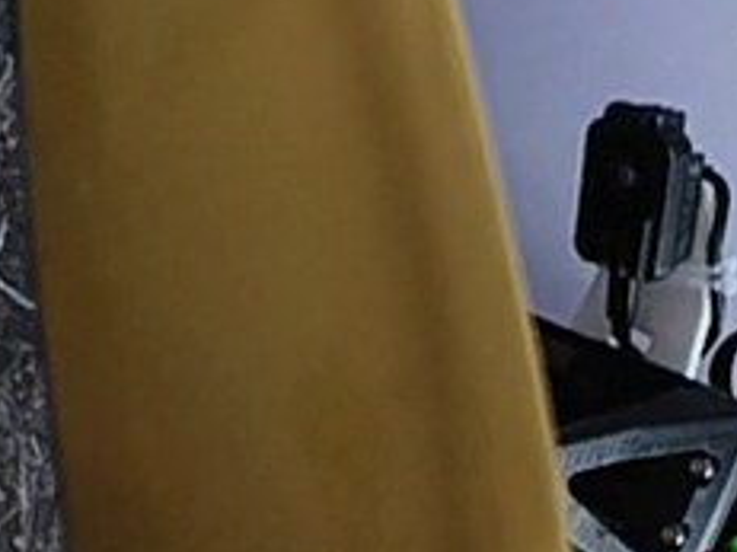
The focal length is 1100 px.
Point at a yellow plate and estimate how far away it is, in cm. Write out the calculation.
Position in the image: (317, 502)
Edges: (52, 354), (522, 287)
Size in pixels = √((522 - 52)² + (354 - 287)²) = 475 px
Real size ≈ 2.9 cm
Distance from the camera = focal length · real size / size in pixels = 1100 · 2.9 / 475 = 6.7 cm
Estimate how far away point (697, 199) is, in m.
0.334
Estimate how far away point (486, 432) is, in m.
0.061
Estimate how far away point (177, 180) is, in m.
0.066
